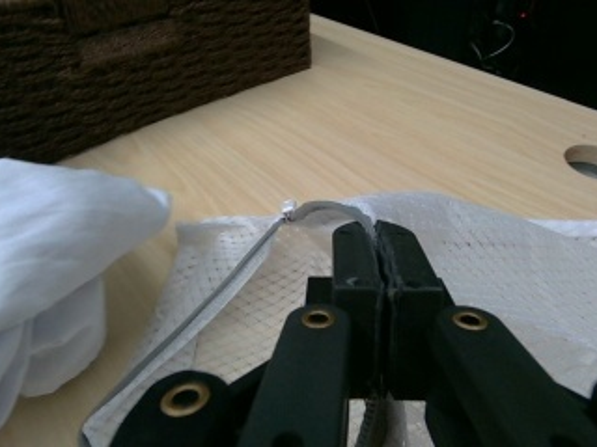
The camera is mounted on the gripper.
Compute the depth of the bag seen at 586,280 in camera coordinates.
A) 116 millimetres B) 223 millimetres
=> B
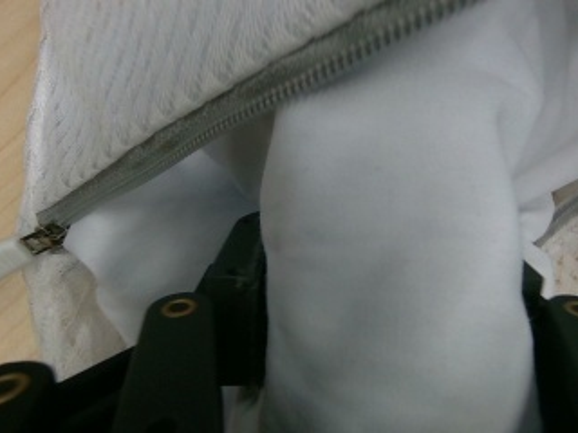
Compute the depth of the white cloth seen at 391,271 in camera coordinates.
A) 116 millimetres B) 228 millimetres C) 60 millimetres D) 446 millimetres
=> C
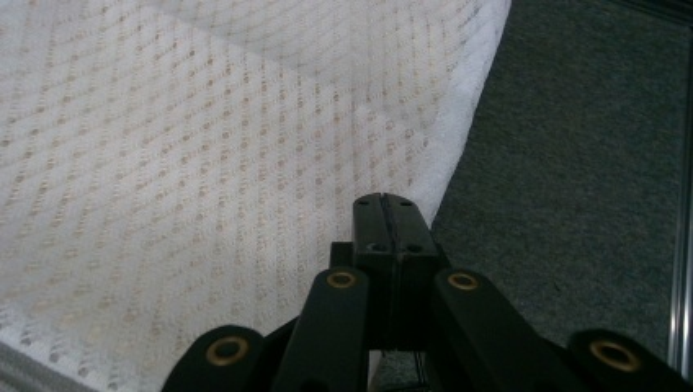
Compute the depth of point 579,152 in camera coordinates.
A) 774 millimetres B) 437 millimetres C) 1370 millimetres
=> A
